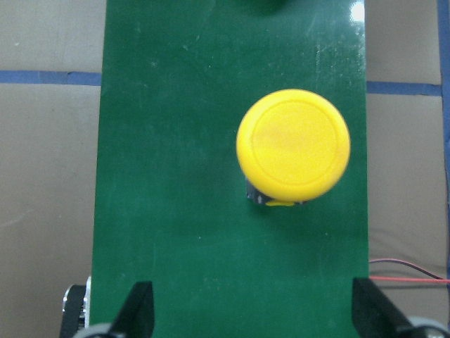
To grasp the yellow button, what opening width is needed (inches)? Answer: 1.8 inches
